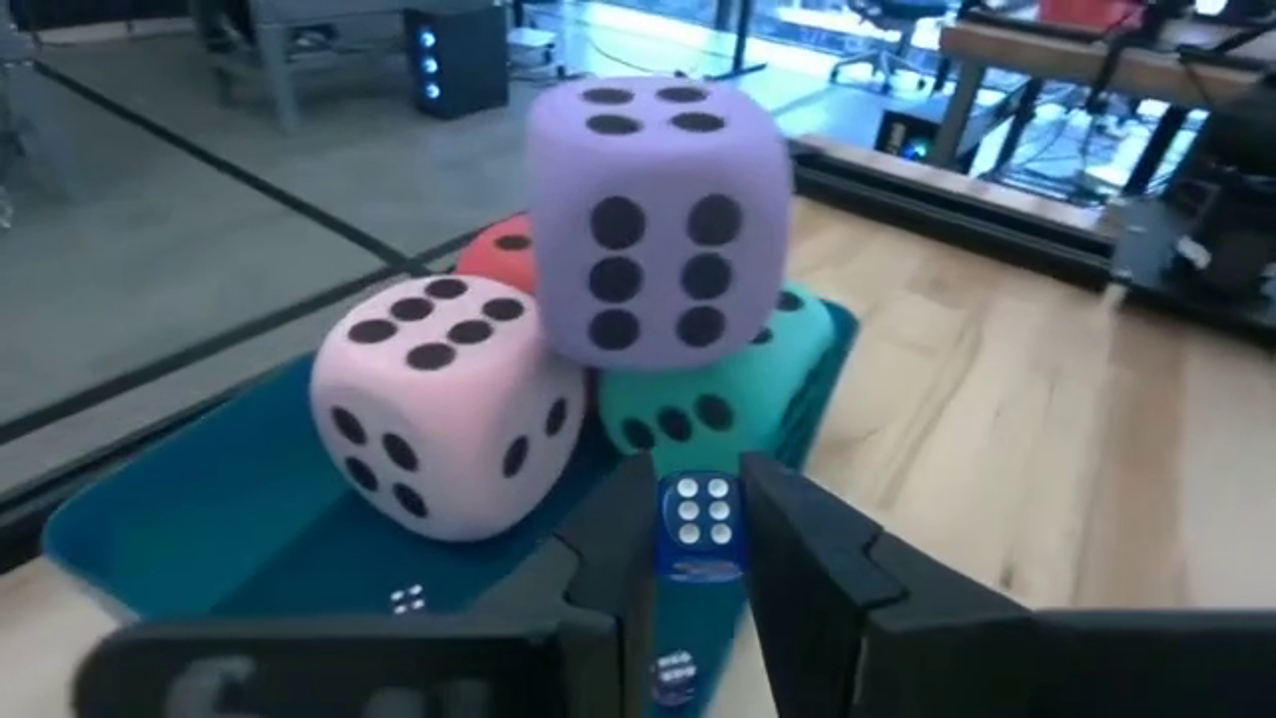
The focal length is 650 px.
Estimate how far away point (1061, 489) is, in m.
0.312
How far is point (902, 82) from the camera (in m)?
3.887
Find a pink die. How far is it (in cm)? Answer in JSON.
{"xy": [445, 391], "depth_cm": 21.4}
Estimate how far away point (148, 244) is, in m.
2.095
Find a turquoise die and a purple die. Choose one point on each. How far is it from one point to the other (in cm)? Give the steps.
Turquoise die: at (692, 415), depth ~ 25.6 cm
Purple die: at (658, 152), depth ~ 18.0 cm
Offset across the image ~ 8.1 cm
Depth offset = 25.6 - 18.0 = 7.6 cm
Distance = sqrt(offset across the image**2 + depth offset**2) = sqrt(8.1**2 + 7.6**2) = 11.1 cm
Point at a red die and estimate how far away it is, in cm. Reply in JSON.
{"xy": [499, 252], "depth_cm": 28.7}
